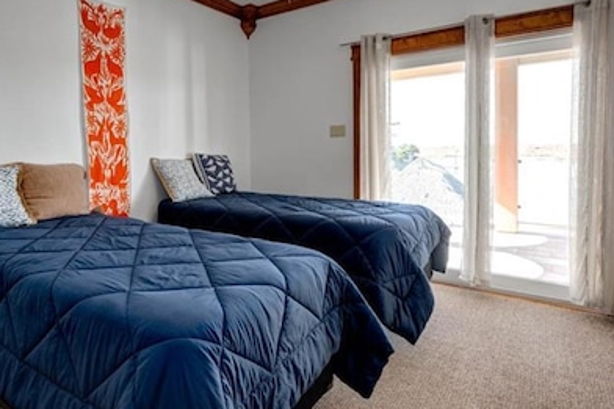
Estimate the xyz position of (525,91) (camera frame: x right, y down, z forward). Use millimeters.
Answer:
(1637, -892, 3330)

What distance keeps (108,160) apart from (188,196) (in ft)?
2.36

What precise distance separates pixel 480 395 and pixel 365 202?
1.45 metres

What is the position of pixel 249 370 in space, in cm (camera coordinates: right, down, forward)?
(-17, 46, 116)

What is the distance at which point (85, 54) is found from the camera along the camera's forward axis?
8.66ft

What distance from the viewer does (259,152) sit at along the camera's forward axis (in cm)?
444

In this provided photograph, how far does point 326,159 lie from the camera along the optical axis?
4081 mm

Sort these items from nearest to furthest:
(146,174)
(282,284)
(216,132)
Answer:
(282,284) → (146,174) → (216,132)

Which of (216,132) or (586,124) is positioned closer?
(586,124)

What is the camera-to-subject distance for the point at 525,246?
3696 mm

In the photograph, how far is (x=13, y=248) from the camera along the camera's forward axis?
1601mm

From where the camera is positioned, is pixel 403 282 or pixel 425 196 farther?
pixel 425 196

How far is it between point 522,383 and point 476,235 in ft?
4.50

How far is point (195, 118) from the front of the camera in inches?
147

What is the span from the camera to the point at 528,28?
314cm

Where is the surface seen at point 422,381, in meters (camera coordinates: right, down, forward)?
(0.53, 0.85, 2.18)

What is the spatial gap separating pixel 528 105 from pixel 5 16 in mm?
3769

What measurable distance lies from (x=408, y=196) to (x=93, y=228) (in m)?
2.68

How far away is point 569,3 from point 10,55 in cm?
378

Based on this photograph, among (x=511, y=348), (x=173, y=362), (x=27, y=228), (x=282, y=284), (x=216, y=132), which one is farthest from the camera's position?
(x=216, y=132)

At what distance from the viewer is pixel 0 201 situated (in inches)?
78.9

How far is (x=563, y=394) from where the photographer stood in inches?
84.5
